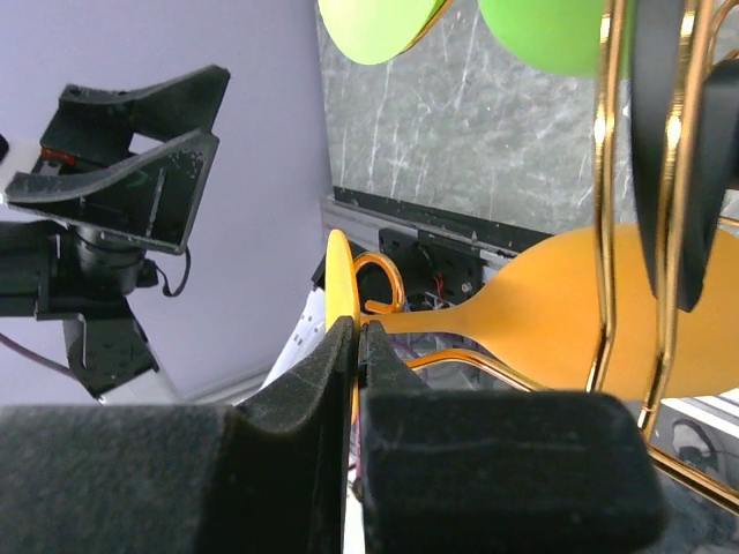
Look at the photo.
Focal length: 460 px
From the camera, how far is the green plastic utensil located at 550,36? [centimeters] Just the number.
19.5
